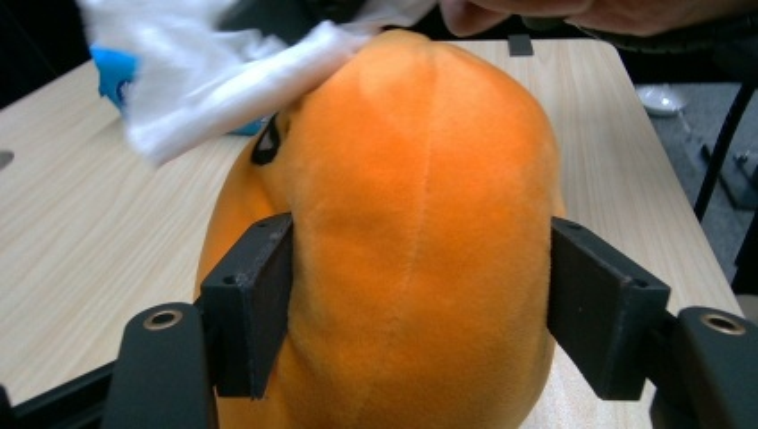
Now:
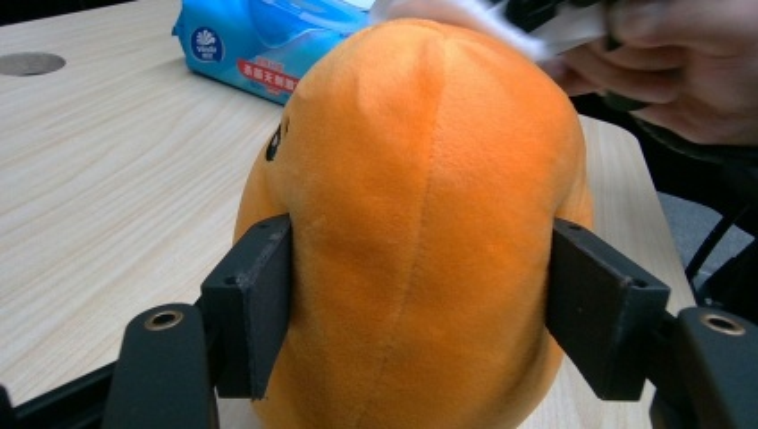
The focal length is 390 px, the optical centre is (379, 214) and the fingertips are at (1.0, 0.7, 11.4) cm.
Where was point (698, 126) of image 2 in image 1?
[636, 18]
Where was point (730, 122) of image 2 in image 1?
[672, 5]
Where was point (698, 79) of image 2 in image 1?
out of view
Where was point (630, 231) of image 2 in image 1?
[614, 162]
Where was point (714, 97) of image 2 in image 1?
out of view
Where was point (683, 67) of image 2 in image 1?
out of view
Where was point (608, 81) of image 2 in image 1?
[509, 7]
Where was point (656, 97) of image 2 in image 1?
[571, 8]
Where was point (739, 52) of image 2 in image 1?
out of view
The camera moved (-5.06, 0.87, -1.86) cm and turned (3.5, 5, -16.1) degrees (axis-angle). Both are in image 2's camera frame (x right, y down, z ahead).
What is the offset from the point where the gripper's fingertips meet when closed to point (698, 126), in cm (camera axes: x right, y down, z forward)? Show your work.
Same point in image 1: (636, 18)
Lens distortion: small
Without the rotation = (636, 18) rotated by (-3.5, -5, 16.1) degrees = (622, 124)
Parallax in x = 622 - 698 = -76 px
Pixels from centre = 622 - 379 = 243 px
Depth = (focal length · move right - pixels from centre · move ahead) / parallax = (390 · (-5.06) - 243 · (-1.86)) / (-76) = (-1973.4 - (-451.98)) / (-76) = -1521.42 / (-76) = 20.0 cm
Right of the camera ≈ 16.6 cm
Down from the camera ≈ -4.6 cm
Offset = (right, down, depth) - fingertips = (16.6, -4.6, 20.0) - (1.0, 0.7, 11.4) = (15.6, -5.3, 8.6) cm
Between the fingers? no
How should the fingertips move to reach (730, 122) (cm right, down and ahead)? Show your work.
Same point in image 1: (672, 5)
Lens distortion: small
Without the rotation = (672, 5) rotated by (-3.5, -5, 16.1) degrees = (655, 123)
Parallax in x = 655 - 730 = -75 px
Pixels from centre = 655 - 379 = 276 px
Depth = (focal length · move right - pixels from centre · move ahead) / parallax = (390 · (-5.06) - 276 · (-1.86)) / (-75) = (-1973.4 - (-513.36)) / (-75) = -1460.04 / (-75) = 19.5 cm
Right of the camera ≈ 17.8 cm
Down from the camera ≈ -4.7 cm
Offset = (right, down, depth) - fingertips = (17.8, -4.7, 19.5) - (1.0, 0.7, 11.4) = (16.8, -5.4, 8.1) cm
Between the fingers? no
